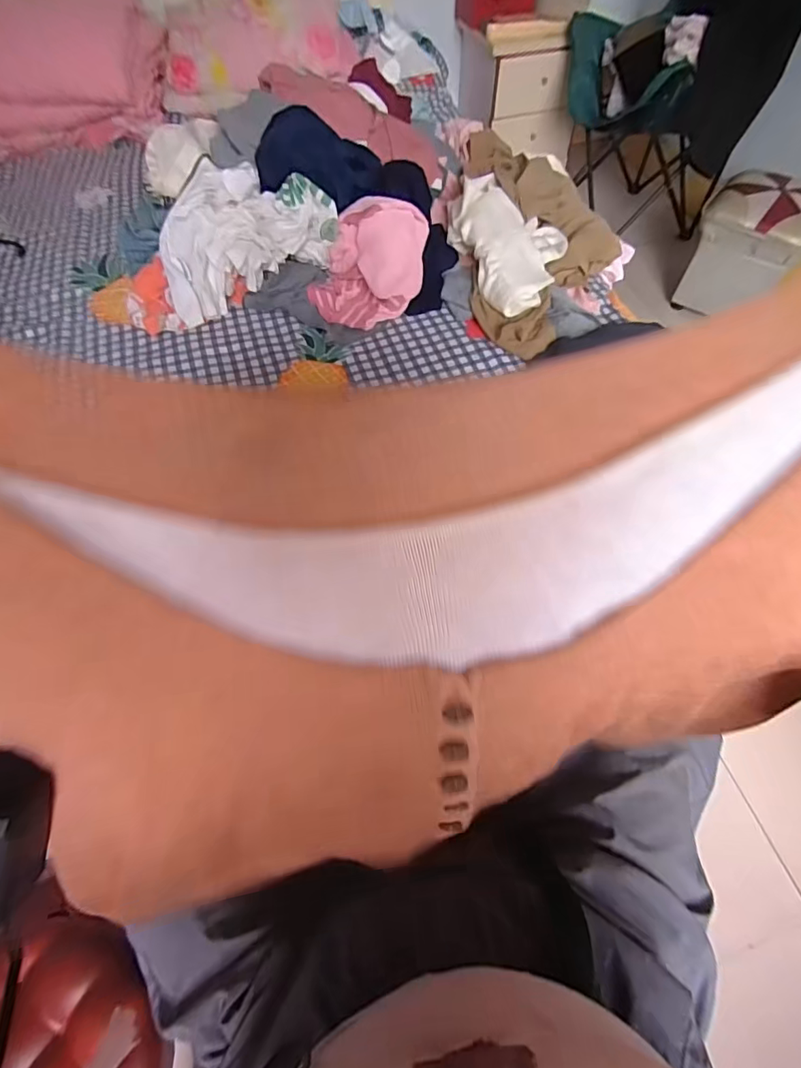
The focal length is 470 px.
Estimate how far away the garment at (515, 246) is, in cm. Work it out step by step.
Endpoints: (452, 202), (552, 285)
True span ≈ 23.5 cm
Apparent span = √((552 − 452)² + (285 − 202)²) = 130 px
Depth = focal length × true span / apparent span = 470 × 23.5 / 130 = 85.0 cm
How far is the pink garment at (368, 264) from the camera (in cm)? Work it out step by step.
Endpoints: (366, 197), (366, 331)
True span ≈ 23.6 cm
Apparent span = 331 − 197 = 134 px
Depth = focal length × true span / apparent span = 470 × 23.6 / 134 = 82.8 cm
